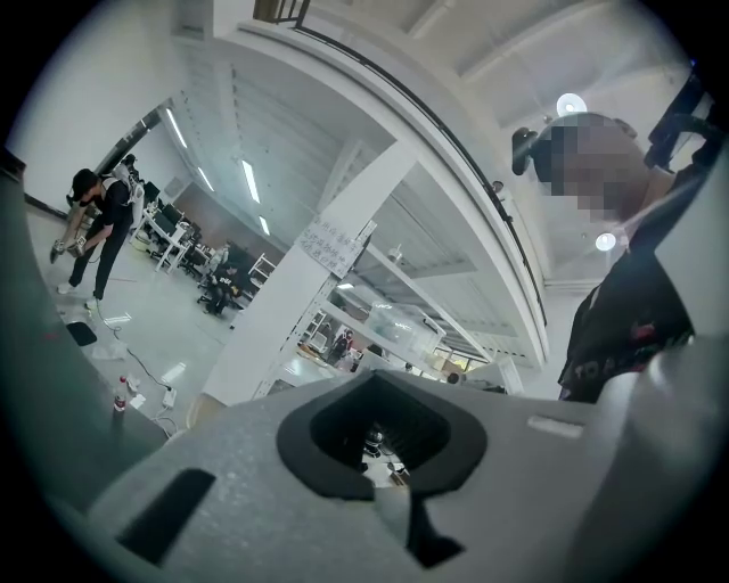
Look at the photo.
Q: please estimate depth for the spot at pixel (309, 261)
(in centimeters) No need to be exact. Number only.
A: 78
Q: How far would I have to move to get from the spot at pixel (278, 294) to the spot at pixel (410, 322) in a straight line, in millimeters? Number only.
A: 881
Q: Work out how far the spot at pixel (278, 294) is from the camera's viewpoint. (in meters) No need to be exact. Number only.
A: 0.71
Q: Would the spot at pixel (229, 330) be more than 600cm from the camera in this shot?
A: No.
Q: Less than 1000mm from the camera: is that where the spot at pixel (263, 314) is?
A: Yes.
